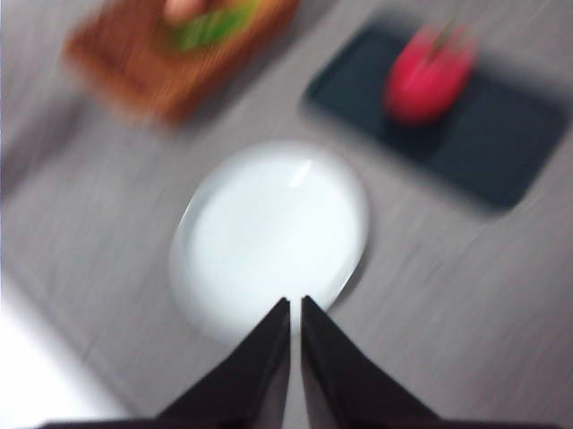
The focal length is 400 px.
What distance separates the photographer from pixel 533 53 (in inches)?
19.38

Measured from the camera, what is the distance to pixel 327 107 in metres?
0.49

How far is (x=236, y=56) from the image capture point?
1.636ft

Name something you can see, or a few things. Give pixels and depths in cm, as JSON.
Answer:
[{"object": "tomato", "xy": [429, 77], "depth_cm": 39.7}, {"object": "black tray", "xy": [493, 143], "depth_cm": 43.1}, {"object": "plate", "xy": [268, 234], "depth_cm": 41.5}]

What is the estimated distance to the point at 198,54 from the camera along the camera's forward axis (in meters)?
0.54

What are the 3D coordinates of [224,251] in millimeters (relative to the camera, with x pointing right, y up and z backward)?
(-71, -39, -412)

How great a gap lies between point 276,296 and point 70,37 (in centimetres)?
41.3

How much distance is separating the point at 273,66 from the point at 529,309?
0.41 meters

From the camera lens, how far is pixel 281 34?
55.6cm

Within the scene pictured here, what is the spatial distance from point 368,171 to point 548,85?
23.5 cm

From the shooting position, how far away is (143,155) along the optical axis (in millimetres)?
491

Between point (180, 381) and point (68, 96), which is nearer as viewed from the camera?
point (180, 381)

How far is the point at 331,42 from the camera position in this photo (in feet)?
1.78

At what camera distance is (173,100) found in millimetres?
438

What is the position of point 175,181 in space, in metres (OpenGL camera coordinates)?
(-0.137, 0.037, -0.467)

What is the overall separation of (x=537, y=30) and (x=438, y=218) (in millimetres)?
306

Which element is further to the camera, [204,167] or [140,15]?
[140,15]

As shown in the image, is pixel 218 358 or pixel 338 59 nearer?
pixel 218 358
